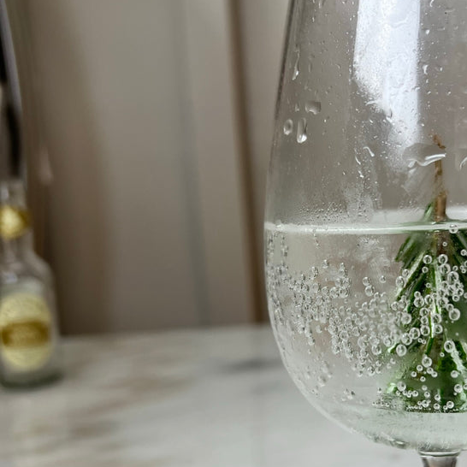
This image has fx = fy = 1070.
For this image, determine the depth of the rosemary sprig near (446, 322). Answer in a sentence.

Seen from the camera, the rosemary sprig near (446, 322) lies at a depth of 0.260 m.

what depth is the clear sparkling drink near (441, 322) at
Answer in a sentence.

The distance from the camera to the clear sparkling drink near (441, 322) is 0.260 m.

